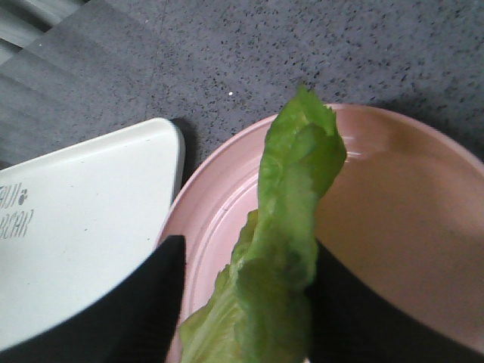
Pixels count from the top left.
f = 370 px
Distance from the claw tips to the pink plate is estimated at 3.4 inches.
